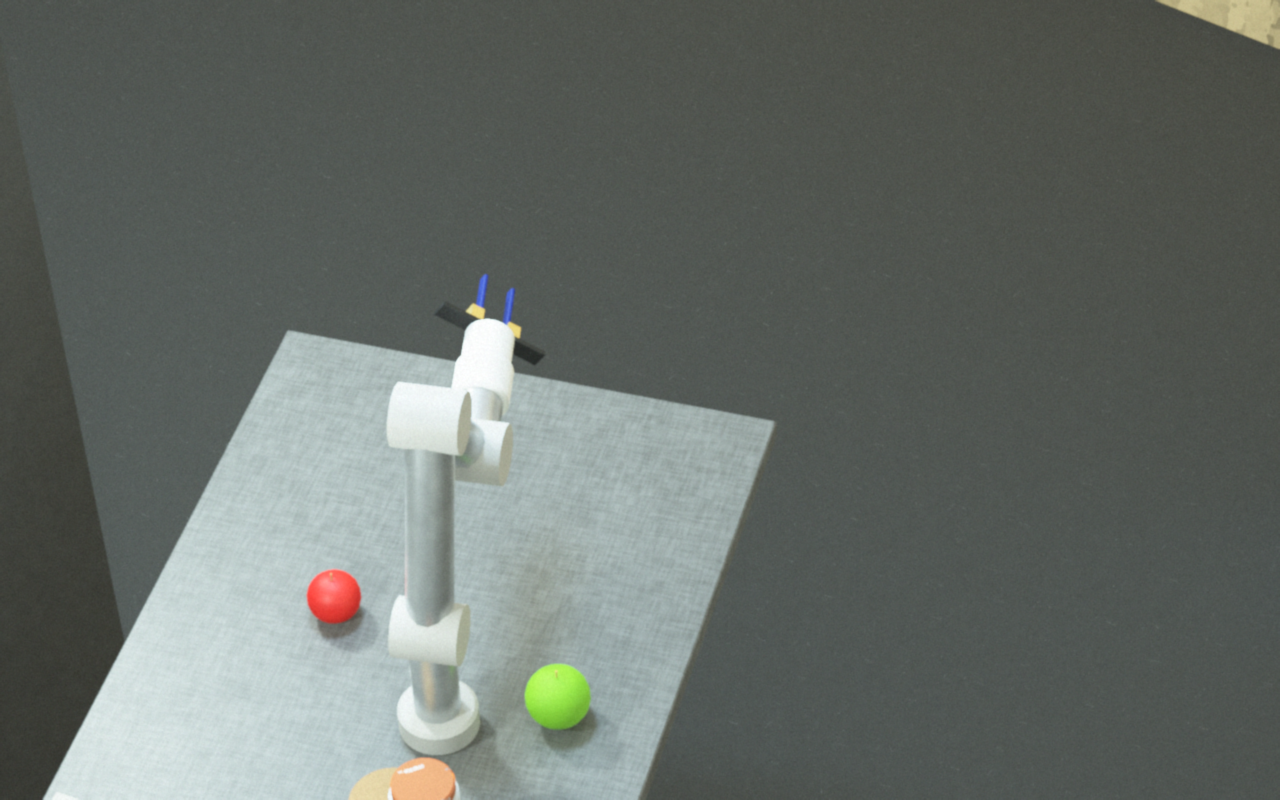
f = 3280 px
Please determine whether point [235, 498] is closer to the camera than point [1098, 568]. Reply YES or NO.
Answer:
YES
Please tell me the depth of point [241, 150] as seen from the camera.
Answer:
roughly 18.4 ft
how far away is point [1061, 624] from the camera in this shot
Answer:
roughly 15.8 ft
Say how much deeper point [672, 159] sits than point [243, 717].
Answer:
roughly 6.0 ft
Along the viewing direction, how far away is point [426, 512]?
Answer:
roughly 11.5 ft
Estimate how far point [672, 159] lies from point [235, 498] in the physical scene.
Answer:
roughly 5.8 ft
